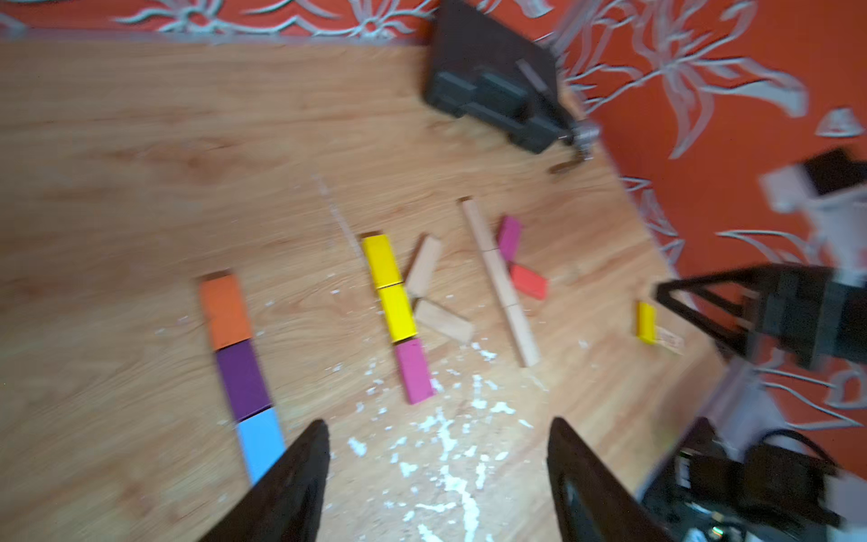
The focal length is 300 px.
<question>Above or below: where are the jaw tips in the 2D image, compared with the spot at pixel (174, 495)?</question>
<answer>above</answer>
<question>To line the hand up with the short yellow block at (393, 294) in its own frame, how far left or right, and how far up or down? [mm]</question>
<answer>52 millimetres to the left, 101 millimetres down</answer>
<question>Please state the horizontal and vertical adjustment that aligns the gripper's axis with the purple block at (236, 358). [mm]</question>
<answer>183 millimetres to the left, 108 millimetres down</answer>
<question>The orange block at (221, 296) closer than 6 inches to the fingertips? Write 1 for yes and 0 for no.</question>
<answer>0</answer>
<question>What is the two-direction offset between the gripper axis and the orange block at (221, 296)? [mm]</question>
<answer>204 millimetres to the left, 67 millimetres down</answer>
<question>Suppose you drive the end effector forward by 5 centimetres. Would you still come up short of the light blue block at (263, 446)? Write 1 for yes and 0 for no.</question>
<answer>1</answer>
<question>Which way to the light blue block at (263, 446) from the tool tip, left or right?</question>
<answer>left</answer>
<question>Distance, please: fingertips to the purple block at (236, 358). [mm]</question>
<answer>about 257 millimetres</answer>
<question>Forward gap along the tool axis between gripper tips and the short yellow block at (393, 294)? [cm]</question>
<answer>about 23.3 centimetres</answer>
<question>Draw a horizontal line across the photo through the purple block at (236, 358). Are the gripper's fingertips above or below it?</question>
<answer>below</answer>
